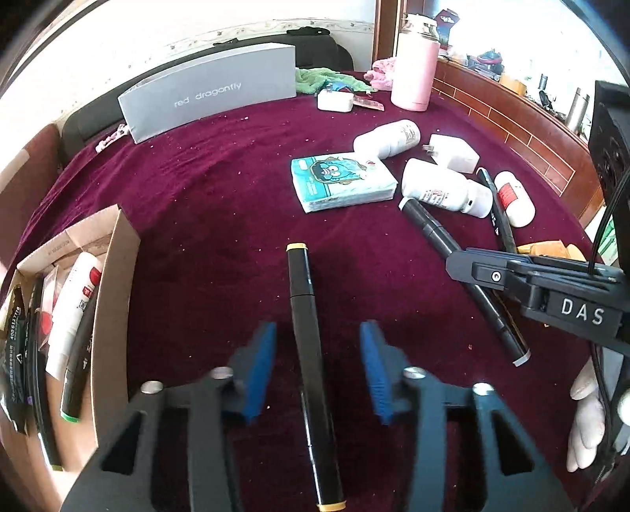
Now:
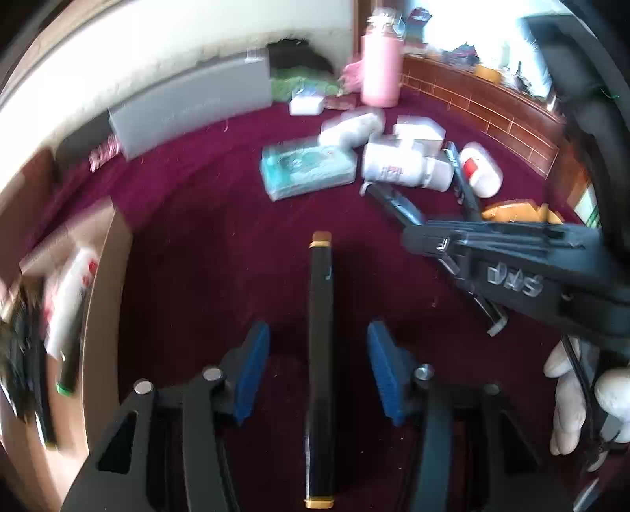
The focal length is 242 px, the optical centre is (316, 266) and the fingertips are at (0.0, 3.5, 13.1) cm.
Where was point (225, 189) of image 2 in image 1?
[247, 191]
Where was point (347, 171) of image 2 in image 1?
[389, 188]
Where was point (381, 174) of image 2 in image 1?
[425, 196]
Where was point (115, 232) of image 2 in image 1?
[120, 237]
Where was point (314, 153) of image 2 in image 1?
[351, 161]
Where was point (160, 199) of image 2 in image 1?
[172, 194]
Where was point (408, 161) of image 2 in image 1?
[453, 186]
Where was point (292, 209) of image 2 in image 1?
[327, 224]
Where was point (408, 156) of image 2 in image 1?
[452, 180]
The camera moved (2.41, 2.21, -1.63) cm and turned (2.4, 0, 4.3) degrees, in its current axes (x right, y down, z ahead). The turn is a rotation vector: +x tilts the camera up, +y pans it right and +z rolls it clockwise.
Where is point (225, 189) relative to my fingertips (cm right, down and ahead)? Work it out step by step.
Same point in image 1: (247, 191)
Lens distortion: too large to triangulate
Depth by eye ≈ 20.5 cm
Right of the camera ≈ -8.5 cm
Down from the camera ≈ -7.1 cm
Offset = (right, down, depth) - fingertips = (-8.5, -7.1, 20.5) - (0.0, 3.5, 13.1) = (-8.5, -10.6, 7.4) cm
Would closing now pinch that exact spot? no
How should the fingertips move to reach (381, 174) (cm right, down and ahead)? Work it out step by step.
Same point in image 1: (425, 196)
Lens distortion: too large to triangulate
Depth by eye ≈ 18.5 cm
Right of the camera ≈ 5.4 cm
Down from the camera ≈ -7.6 cm
Offset = (right, down, depth) - fingertips = (5.4, -7.6, 18.5) - (0.0, 3.5, 13.1) = (5.4, -11.1, 5.4) cm
Would closing now pinch that exact spot? no
